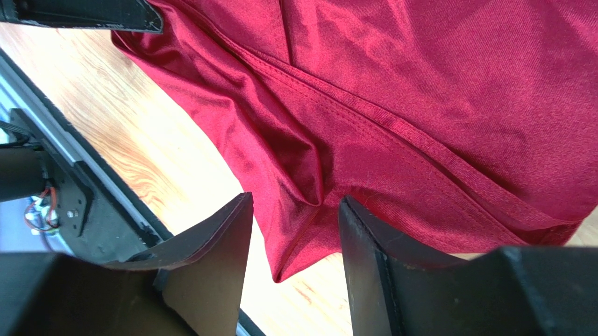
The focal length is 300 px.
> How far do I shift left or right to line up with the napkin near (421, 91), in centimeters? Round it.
Right by 6 cm
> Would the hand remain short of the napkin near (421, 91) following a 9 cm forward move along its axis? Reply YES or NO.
NO
